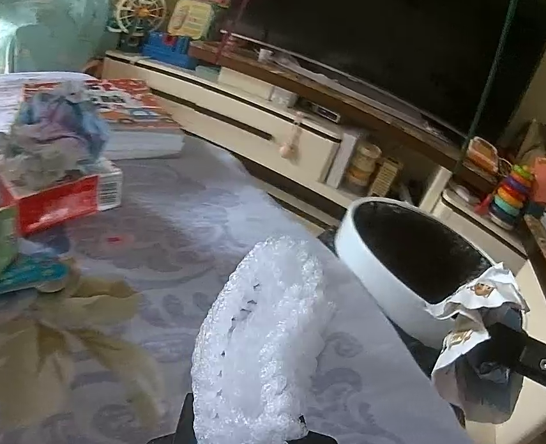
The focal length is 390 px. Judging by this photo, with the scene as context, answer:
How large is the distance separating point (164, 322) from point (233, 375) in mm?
118

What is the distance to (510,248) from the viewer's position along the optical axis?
1.168m

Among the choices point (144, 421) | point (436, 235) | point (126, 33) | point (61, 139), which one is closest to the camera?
point (144, 421)

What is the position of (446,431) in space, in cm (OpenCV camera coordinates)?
(10.4, 11.5, 19.4)

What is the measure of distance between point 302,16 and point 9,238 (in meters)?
1.442

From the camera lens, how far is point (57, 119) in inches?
8.75

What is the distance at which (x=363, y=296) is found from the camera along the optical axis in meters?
0.273

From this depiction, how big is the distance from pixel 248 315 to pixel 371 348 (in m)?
0.157

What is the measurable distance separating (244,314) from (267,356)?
13mm

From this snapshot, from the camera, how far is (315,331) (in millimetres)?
98

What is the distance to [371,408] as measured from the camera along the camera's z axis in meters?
0.193

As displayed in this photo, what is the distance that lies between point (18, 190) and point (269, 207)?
7.69 inches

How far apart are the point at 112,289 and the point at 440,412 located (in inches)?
8.04

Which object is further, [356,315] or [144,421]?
[356,315]

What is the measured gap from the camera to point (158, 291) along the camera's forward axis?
21.4 cm

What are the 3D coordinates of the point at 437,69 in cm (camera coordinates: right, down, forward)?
(56.7, -55.3, 124.3)

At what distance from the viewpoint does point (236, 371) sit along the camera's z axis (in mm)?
89

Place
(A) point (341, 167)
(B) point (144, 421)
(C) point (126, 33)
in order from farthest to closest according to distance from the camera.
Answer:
(C) point (126, 33), (A) point (341, 167), (B) point (144, 421)

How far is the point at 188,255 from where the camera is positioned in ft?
0.819

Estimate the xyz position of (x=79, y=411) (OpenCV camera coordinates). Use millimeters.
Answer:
(-81, 76, 139)

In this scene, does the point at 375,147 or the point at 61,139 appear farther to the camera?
the point at 375,147

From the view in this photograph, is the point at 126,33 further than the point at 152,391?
Yes

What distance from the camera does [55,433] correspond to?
12.7 centimetres
